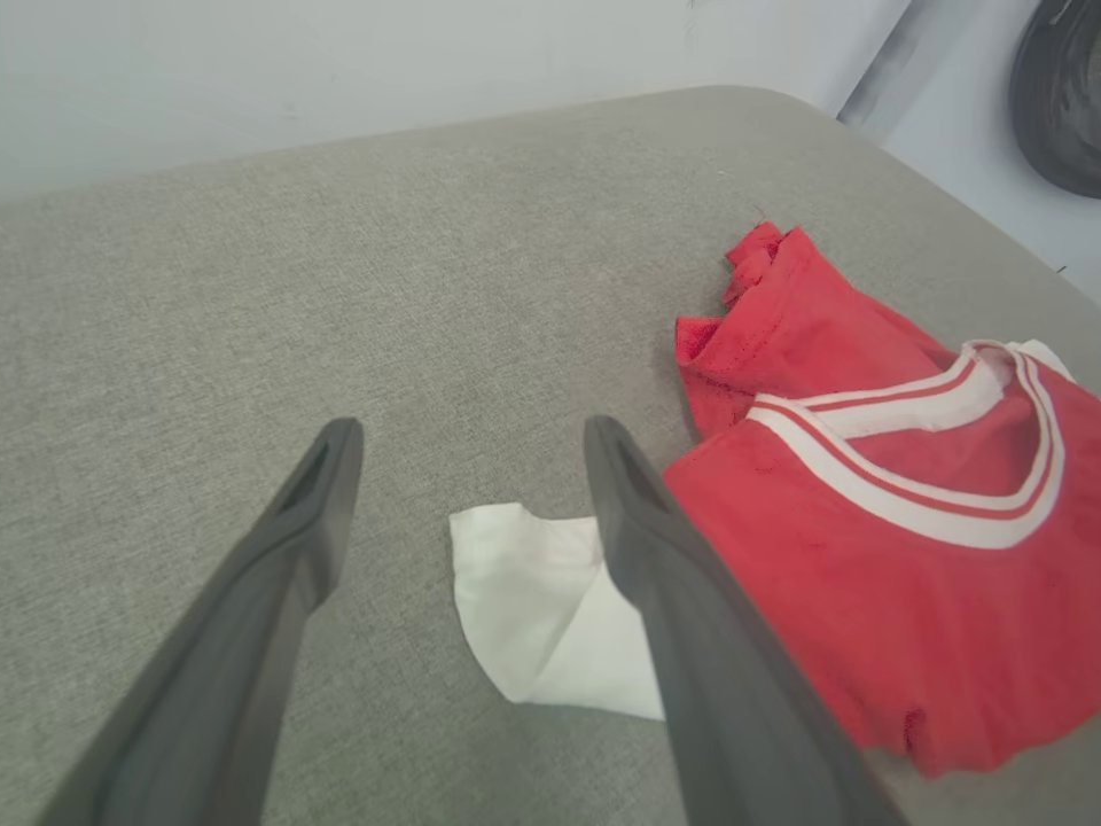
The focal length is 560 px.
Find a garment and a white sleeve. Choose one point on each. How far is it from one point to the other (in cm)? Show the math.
Garment: at (921, 528), depth ≈ 18.0 cm
White sleeve: at (544, 608), depth ≈ 17.5 cm
Gap across the image ≈ 12.7 cm
Depth gap = 18.0 - 17.5 = 0.5 cm
Straight-line distance = sqrt(gap across the image^2 + depth gap^2) = sqrt(12.7^2 + 0.5^2) = 12.7 cm
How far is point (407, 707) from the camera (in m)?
0.158
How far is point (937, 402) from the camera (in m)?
0.221
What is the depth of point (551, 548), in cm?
18.1
